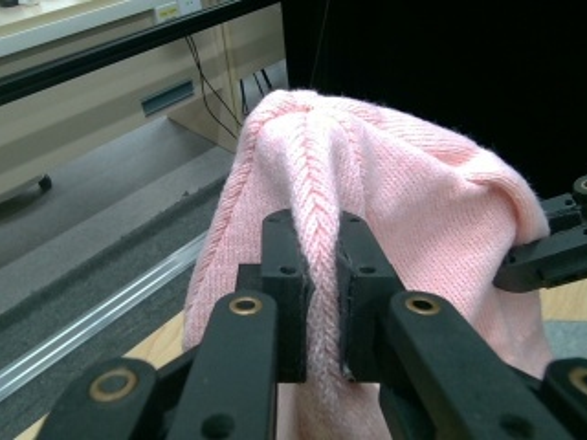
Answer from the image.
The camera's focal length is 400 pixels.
| pixel (164, 145) depth value (m) | 1.8 |
| pixel (479, 120) or pixel (576, 250) farther away | pixel (479, 120) |
| nearest to cam (pixel (171, 131)|pixel (99, 257)) | pixel (99, 257) |
| pixel (77, 208) distance from lens (m) | 1.5 |
| pixel (202, 72) camera distance (m) | 1.4 |
